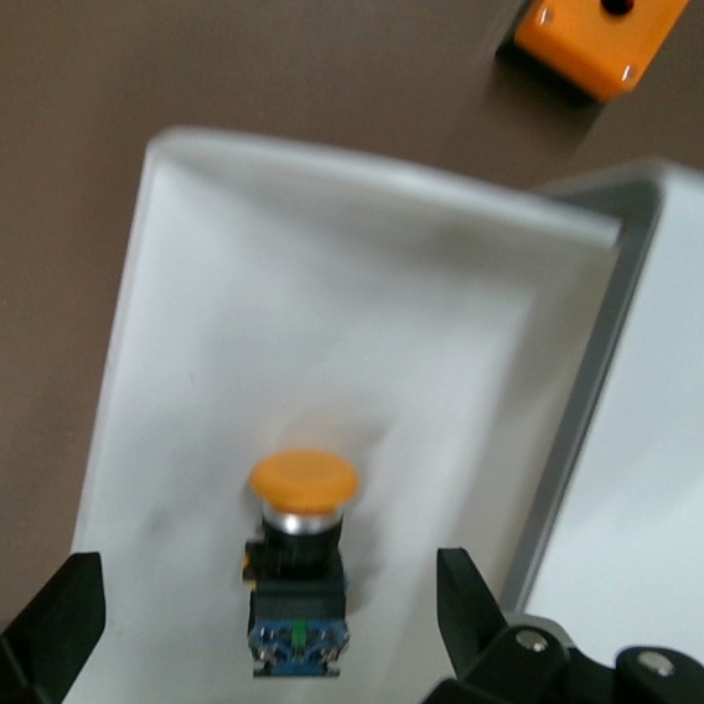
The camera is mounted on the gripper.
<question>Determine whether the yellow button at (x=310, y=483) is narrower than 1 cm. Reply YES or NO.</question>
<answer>NO</answer>
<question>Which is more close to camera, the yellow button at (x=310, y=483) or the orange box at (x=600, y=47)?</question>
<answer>the yellow button</answer>
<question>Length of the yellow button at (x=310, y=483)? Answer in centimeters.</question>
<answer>about 4.3 cm</answer>
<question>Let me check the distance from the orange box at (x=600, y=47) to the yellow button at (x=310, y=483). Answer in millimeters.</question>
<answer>about 317 mm</answer>
